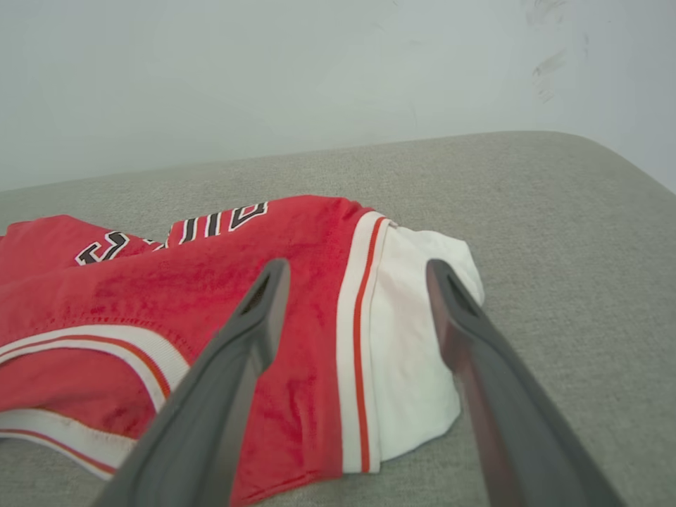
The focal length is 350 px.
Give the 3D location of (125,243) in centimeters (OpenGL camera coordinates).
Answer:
(-15.0, 0.7, -24.7)

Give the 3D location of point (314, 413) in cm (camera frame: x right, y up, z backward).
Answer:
(-1.0, -7.1, -15.3)

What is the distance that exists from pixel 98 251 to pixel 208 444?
0.758 feet

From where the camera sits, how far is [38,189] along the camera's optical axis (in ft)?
1.318

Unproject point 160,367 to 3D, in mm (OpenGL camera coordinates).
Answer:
(-79, -51, -155)

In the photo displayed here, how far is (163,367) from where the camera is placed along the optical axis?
155mm

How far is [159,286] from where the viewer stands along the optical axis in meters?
0.185

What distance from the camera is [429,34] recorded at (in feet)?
1.510

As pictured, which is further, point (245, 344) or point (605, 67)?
point (605, 67)

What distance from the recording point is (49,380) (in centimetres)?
15.3

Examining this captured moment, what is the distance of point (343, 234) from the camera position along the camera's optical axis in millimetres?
206

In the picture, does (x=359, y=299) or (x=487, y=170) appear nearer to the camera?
(x=359, y=299)

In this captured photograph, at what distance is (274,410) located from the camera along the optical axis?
15.5 centimetres

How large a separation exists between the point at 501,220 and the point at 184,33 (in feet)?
1.560

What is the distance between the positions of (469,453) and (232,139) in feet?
1.779

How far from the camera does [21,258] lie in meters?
0.245

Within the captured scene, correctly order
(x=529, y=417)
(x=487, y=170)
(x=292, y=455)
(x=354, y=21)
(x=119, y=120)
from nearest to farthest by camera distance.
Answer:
1. (x=529, y=417)
2. (x=292, y=455)
3. (x=487, y=170)
4. (x=354, y=21)
5. (x=119, y=120)

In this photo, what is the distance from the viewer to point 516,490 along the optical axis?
0.055 metres

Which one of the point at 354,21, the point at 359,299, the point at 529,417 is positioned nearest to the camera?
the point at 529,417

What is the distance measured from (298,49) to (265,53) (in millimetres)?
47

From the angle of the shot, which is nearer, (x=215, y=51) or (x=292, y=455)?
(x=292, y=455)

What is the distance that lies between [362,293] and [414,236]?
0.051 m

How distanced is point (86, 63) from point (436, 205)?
535mm
